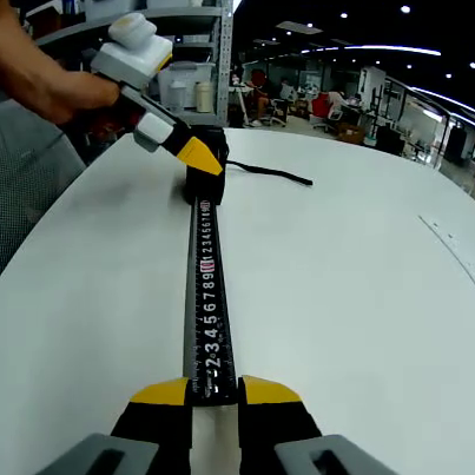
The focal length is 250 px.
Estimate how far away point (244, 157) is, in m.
0.421
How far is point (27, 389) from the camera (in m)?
0.112
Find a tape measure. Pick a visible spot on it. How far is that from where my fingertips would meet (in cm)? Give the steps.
Where the fingertips would meet: at (225, 374), depth ≈ 12.5 cm
Tape measure: at (212, 369), depth ≈ 12.2 cm
Ahead = object depth - fingertip depth = 12.2 - 12.5 = -0.3 cm
Right of the fingertips ≈ -0.7 cm
Down from the fingertips ≈ -0.5 cm
Straight-line distance = sqrt(ahead^2 + right^2 + down^2) = sqrt((-0.3)^2 + (-0.7)^2 + (-0.5)^2) = 0.9 cm
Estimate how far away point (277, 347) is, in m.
0.153
